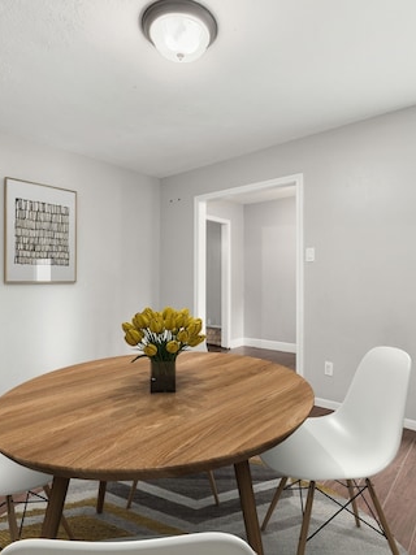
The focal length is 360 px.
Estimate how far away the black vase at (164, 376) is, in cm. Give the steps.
Edge pixels: (163, 359), (163, 393)
True size ≈ 13.2 cm
Apparent size = 393 - 359 = 34 px
Depth = focal length · true size / apparent size = 360 · 13.2 / 34 = 139.8 cm
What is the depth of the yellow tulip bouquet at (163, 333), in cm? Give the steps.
Edge pixels: (123, 333), (205, 333)
True size ≈ 32.5 cm
Apparent size = 205 - 123 = 82 px
Depth = focal length · true size / apparent size = 360 · 32.5 / 82 = 142.7 cm
